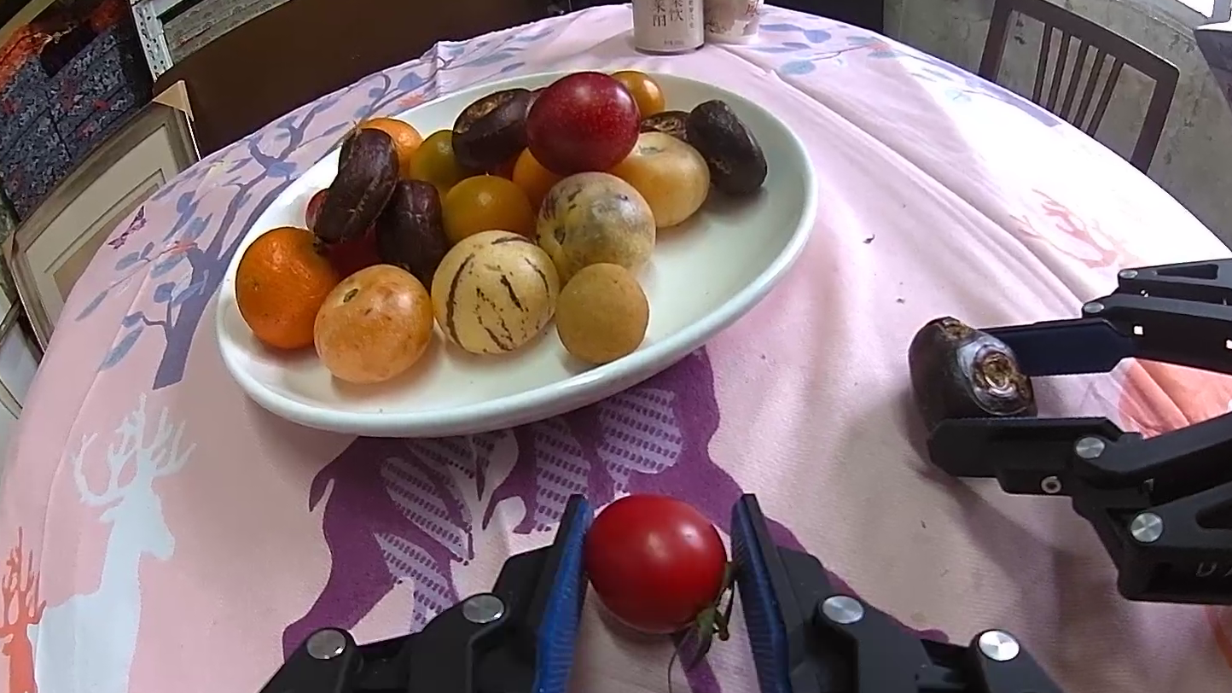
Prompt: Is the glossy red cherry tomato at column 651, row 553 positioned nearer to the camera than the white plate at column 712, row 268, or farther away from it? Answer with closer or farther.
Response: closer

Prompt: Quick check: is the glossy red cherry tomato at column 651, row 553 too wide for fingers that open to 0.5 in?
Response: Yes

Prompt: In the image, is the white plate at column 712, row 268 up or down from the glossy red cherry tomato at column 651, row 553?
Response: up

